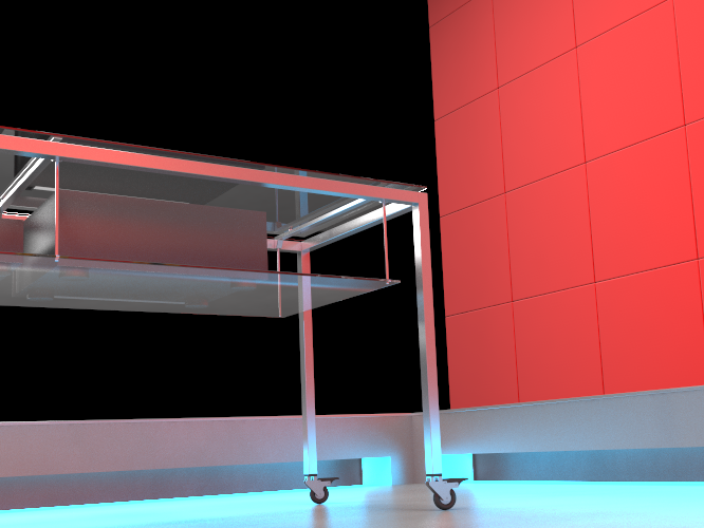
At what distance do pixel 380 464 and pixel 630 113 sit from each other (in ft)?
5.46

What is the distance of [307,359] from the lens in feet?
7.88

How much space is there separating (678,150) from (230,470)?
1.98 metres

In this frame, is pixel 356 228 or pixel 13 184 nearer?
pixel 13 184

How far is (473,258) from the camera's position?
442 centimetres

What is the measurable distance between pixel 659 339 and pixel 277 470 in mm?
1483

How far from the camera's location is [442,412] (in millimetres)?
3225

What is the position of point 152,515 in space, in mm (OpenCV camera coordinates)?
(-467, 591, 2188)

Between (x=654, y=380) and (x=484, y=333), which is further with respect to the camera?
(x=484, y=333)

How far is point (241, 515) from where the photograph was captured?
2.04 meters

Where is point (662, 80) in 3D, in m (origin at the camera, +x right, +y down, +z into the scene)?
(1.17, -0.69, 3.53)

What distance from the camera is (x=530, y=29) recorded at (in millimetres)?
4191

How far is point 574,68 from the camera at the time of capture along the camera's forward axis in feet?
12.9

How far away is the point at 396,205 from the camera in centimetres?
209

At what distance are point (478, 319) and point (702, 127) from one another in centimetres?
141

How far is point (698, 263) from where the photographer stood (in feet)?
10.9

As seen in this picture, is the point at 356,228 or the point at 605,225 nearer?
the point at 356,228

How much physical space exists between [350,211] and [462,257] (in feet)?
7.67

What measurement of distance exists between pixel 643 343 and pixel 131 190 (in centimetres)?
224

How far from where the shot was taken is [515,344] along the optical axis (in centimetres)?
412

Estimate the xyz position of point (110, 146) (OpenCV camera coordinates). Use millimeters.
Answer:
(-428, -208, 1690)

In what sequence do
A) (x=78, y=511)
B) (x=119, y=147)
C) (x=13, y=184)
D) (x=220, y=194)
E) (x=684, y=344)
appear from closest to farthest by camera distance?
(x=119, y=147), (x=13, y=184), (x=220, y=194), (x=78, y=511), (x=684, y=344)

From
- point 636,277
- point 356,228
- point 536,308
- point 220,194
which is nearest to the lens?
point 220,194
